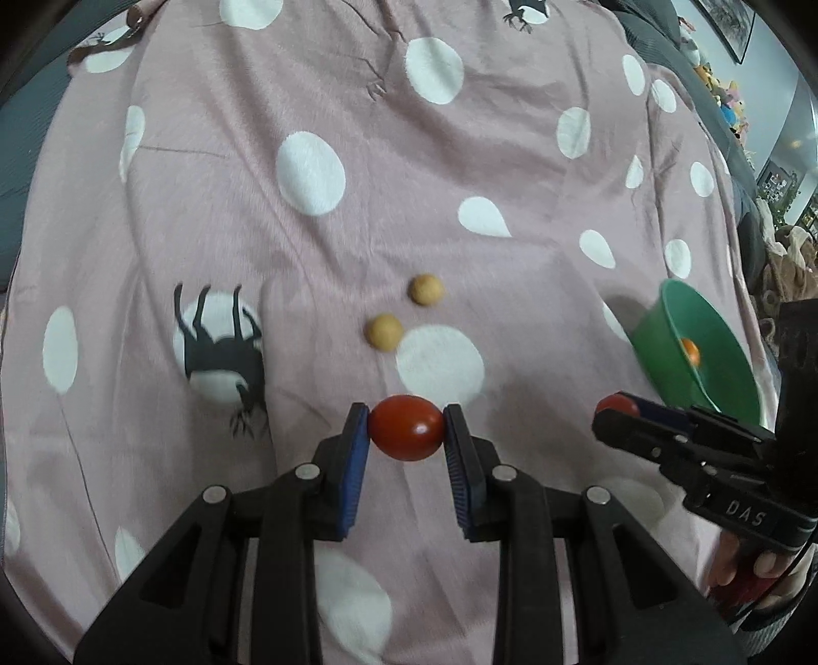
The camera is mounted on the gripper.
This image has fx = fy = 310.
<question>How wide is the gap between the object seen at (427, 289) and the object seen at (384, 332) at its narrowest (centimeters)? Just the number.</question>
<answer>3.6</answer>
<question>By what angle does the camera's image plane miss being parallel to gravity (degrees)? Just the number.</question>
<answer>51</answer>
